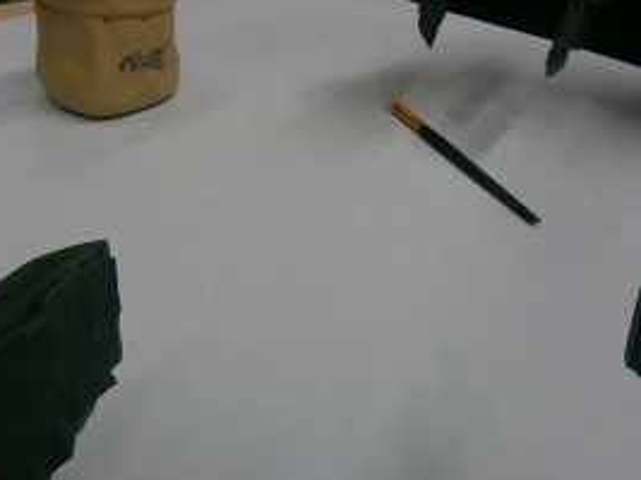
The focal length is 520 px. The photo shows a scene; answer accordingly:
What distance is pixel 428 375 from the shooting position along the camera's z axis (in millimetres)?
195

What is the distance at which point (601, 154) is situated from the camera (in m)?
0.372

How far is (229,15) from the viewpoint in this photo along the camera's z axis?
20.08 inches

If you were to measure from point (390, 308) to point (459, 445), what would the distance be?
0.210ft

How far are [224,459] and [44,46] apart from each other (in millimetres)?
264

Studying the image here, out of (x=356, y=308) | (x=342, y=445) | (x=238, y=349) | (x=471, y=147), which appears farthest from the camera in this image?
(x=471, y=147)

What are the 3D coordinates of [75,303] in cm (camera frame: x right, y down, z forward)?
(-3.6, 1.0, 7.8)

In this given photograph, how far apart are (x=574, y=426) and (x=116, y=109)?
0.946 feet

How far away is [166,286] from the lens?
0.214 metres

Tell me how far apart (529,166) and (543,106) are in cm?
11.9

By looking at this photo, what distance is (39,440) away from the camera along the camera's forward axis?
68mm

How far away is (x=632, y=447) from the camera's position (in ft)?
0.596

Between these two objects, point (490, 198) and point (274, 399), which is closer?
point (274, 399)

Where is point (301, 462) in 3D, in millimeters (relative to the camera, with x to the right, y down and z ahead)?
(-6, 70, 162)

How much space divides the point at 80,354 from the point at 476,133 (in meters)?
0.342

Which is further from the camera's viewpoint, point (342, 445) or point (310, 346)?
point (310, 346)

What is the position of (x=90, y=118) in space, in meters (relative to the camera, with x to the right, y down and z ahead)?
(-0.139, -0.073, 0.315)

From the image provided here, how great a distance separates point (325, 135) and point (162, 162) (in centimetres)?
10.6

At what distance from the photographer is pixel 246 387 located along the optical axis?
18.1cm

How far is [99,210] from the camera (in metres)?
0.247

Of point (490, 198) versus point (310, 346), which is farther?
point (490, 198)

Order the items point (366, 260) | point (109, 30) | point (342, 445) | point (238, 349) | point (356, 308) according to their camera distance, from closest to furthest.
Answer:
1. point (342, 445)
2. point (238, 349)
3. point (356, 308)
4. point (366, 260)
5. point (109, 30)

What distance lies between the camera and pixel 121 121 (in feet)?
1.042
